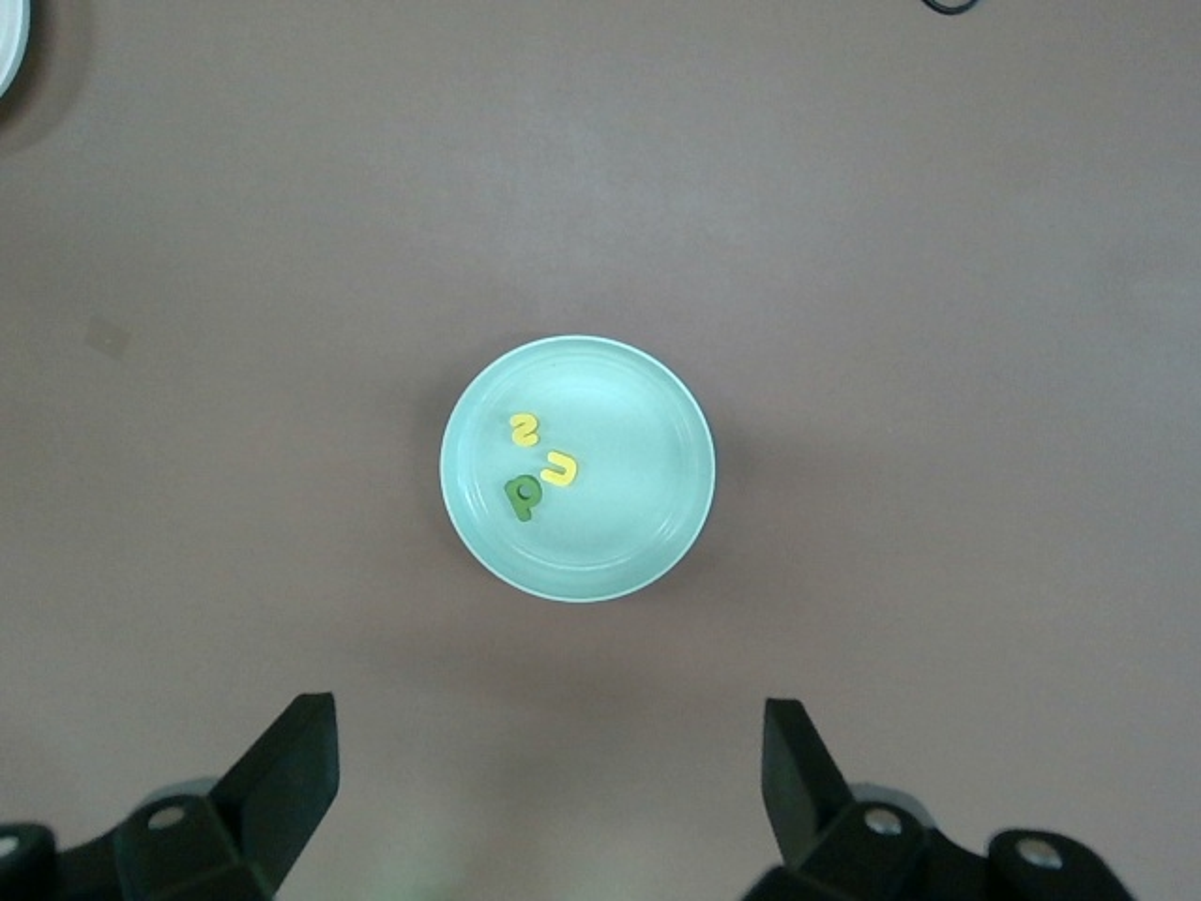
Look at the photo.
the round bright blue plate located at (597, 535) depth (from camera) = 0.550m
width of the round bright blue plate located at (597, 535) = 0.197m
